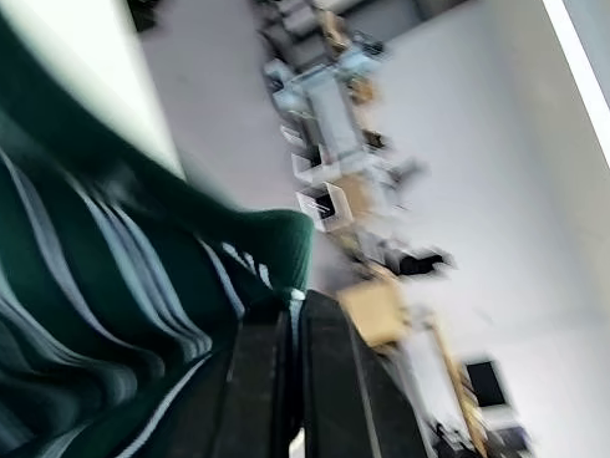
> From the camera, how far is the surface at [235, 364]? No need to be exact. Tell me briefly.
The depth is 65 millimetres.
> Say the depth of the surface at [244, 352]. No need to be exact. Tell me briefly.
68 millimetres from the camera.
> I want to know how far the surface at [223, 402] is from the camera. No need to be exact. Tell me briefly.
I'd estimate 59 millimetres.
> How far back from the lens is the surface at [346, 362]? No need to be exact. Tell me briefly.
I'd say 65 millimetres.
> From where this photo was taken, how far away is the surface at [263, 420]? No need to be exact. Tell me briefly.
56 millimetres or so.
> Tell me the distance from the viewpoint to the surface at [356, 350]. No need to be exact. Tell me briefly.
68 millimetres from the camera.
> 90 millimetres — is the surface at [316, 381] closer than that to the camera? Reply YES or NO.
YES.
